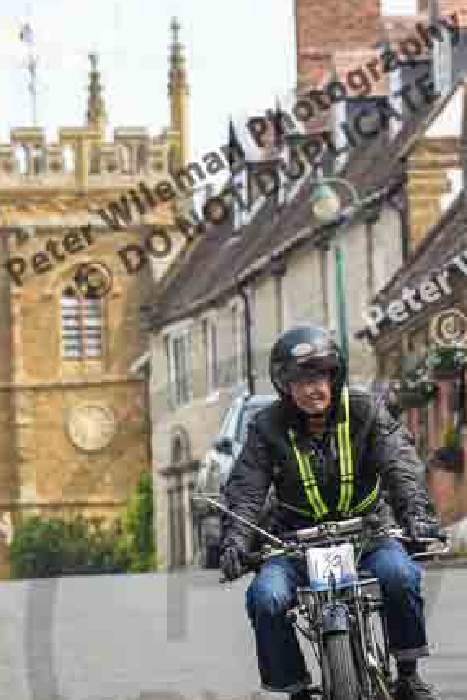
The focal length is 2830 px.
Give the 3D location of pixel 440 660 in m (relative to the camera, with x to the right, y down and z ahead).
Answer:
(1.23, 1.84, 16.75)

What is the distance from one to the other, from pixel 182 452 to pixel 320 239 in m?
21.3

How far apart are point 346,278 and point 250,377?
861cm

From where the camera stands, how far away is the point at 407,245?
168 ft

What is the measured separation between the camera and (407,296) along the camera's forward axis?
47027mm

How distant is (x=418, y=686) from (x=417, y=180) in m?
40.3

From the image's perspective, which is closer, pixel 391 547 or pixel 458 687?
pixel 391 547

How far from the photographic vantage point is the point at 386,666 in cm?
1053

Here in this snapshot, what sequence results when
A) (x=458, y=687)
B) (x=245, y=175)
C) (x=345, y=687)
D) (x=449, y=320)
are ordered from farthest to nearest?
(x=245, y=175)
(x=449, y=320)
(x=458, y=687)
(x=345, y=687)

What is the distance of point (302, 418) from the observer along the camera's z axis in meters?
10.7

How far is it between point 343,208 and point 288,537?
45.5 metres

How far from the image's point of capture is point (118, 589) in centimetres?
2945

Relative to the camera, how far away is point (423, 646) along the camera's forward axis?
10627 mm

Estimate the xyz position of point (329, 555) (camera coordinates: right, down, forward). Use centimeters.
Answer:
(35, 75, 1028)

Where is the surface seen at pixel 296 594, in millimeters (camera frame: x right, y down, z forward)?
(234, 913, 10536)

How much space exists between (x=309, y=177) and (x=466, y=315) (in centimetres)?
2038

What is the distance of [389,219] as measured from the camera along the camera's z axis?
175 ft

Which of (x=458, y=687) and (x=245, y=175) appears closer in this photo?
(x=458, y=687)

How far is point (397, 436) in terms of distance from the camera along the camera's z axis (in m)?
10.7

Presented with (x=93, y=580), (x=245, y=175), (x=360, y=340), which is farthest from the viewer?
(x=245, y=175)

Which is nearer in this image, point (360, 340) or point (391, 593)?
point (391, 593)

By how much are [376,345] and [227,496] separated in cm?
4272

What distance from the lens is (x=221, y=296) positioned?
228ft
